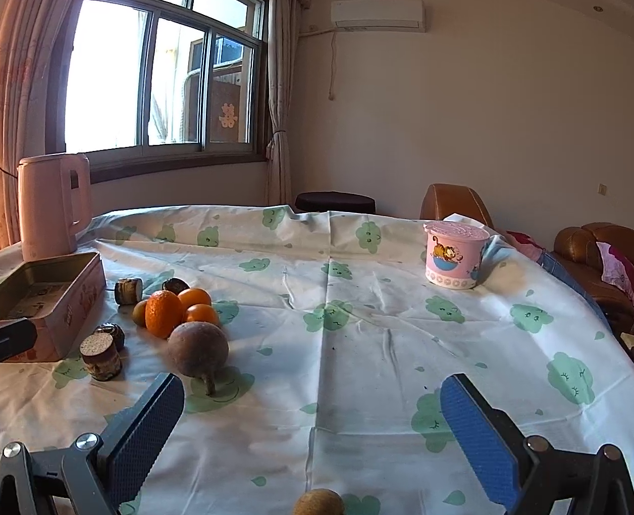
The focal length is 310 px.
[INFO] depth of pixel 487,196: 222cm.
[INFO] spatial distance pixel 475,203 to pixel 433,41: 169cm.
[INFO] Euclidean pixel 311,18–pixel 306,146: 130cm.
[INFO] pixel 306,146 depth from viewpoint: 266cm.
